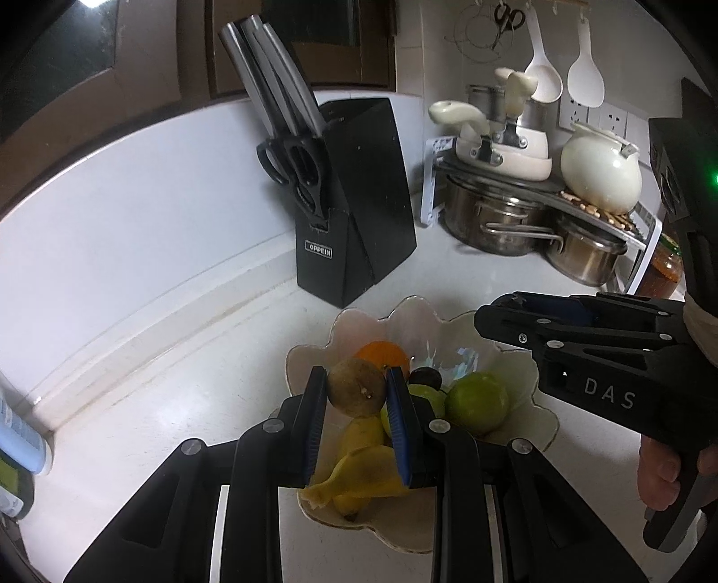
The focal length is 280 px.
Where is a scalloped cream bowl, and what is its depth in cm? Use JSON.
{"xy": [536, 415], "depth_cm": 15.5}
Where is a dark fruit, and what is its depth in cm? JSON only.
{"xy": [426, 377], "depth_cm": 20.9}
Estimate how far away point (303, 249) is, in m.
0.318
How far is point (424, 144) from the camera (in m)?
0.451
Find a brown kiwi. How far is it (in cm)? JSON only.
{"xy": [357, 388], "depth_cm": 10.5}
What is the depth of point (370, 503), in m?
0.140
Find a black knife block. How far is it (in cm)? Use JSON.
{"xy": [355, 202], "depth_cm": 25.5}
